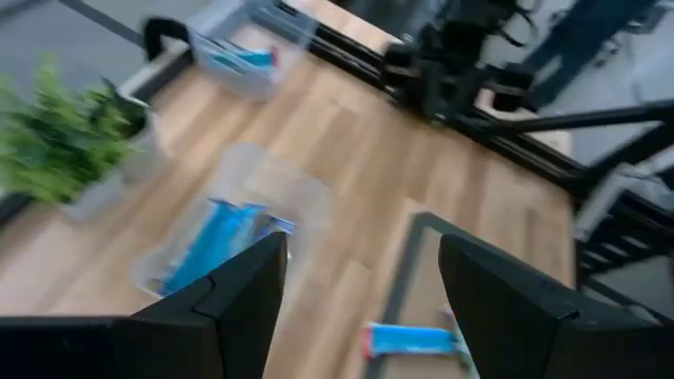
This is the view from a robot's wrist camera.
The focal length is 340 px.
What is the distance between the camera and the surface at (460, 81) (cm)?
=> Looks like 42.5 cm.
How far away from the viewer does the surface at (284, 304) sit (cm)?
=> About 41.6 cm.
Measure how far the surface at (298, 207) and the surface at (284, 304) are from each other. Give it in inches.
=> 5.2 in or so.
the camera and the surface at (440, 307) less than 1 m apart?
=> Yes
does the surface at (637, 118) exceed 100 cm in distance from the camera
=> No
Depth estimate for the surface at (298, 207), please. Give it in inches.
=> I'd estimate 18.9 in.
